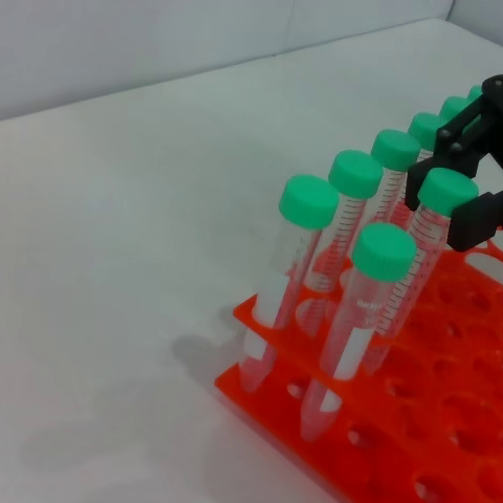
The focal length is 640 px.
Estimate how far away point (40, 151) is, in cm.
40.4
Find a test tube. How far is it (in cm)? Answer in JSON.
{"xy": [309, 201], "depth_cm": 22.2}
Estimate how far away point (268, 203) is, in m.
0.43
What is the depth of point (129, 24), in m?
0.47
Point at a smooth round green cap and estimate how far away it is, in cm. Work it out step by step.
Position in the image: (384, 252)
Edge pixels: (358, 241), (410, 262)
Apparent size = sqrt((410 - 358)**2 + (262 - 241)**2) = 56 px
Actual size ~ 1.9 cm
Distance = focal length * actual size / apparent size = 640 * 1.9 / 56 = 21.7 cm
